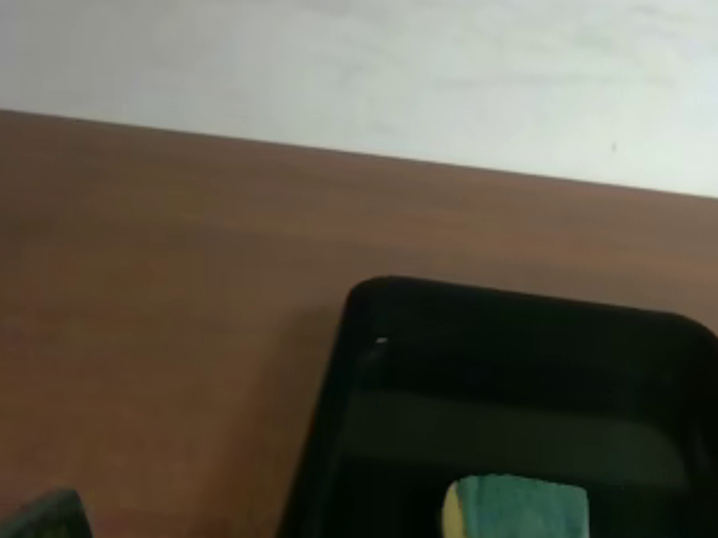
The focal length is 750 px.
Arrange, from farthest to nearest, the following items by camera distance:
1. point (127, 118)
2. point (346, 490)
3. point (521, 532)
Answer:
1. point (127, 118)
2. point (346, 490)
3. point (521, 532)

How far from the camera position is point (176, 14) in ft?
1.93

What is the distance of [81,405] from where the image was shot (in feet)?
1.18

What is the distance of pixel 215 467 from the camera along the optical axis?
32.9 centimetres

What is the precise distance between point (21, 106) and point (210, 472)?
0.44 metres

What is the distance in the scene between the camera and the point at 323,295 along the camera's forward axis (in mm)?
446

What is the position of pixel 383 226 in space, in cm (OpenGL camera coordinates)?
(1.8, 3.0, -52.5)

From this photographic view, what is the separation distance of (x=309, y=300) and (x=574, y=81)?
0.947 ft

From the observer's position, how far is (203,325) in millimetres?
414

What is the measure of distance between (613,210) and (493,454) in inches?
12.04

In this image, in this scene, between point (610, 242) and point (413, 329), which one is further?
point (610, 242)

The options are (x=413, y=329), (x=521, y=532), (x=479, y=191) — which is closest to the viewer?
(x=521, y=532)

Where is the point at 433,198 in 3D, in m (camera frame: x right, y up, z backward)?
(0.058, 0.053, -0.566)

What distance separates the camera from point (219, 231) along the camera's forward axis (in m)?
0.50

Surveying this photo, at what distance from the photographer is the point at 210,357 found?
391mm

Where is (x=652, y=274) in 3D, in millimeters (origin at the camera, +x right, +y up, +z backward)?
(200, -4, -488)

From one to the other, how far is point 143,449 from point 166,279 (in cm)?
13.6

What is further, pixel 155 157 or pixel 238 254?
pixel 155 157

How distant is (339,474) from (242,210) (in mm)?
255

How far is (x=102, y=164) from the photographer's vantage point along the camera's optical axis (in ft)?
1.89

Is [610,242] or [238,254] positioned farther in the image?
[610,242]

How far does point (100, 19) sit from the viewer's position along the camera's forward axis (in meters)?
0.60

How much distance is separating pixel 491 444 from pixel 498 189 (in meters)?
0.29
